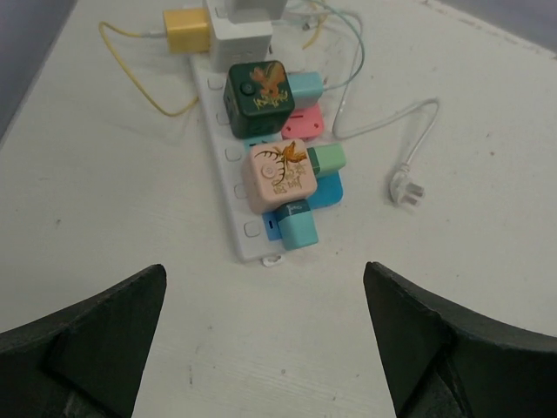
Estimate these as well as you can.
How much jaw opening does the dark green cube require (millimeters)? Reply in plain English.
Side to side, the width of the dark green cube is about 67mm.

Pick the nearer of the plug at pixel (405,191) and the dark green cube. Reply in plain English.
Looking at the plug at pixel (405,191) and the dark green cube, what sits nearer the lens is the dark green cube.

